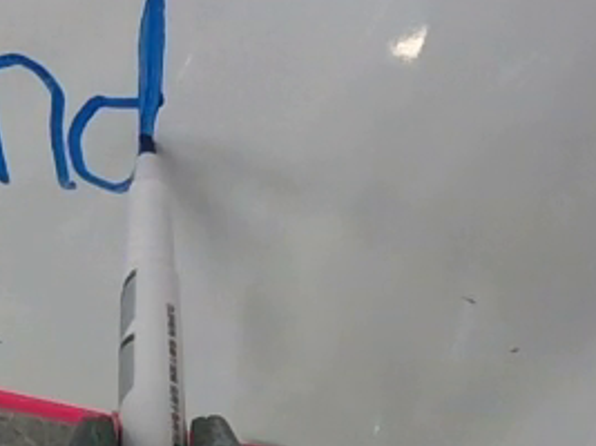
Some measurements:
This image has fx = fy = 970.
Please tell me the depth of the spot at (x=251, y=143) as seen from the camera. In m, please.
Approx. 0.184 metres
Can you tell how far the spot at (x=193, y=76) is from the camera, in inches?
Approx. 6.9 inches
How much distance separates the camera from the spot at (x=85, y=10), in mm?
Approx. 168 millimetres
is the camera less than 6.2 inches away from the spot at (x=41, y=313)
No
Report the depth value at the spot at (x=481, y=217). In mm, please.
Approx. 192 millimetres
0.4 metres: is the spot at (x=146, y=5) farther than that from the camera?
No
